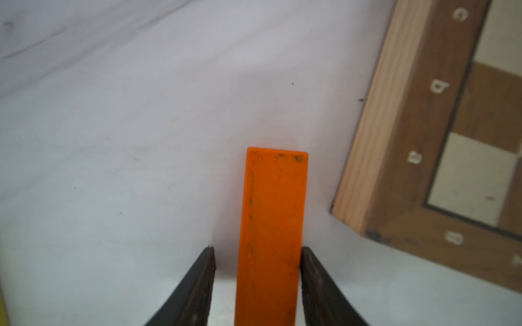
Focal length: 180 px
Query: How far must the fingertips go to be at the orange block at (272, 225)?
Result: The gap is 0.027 metres.
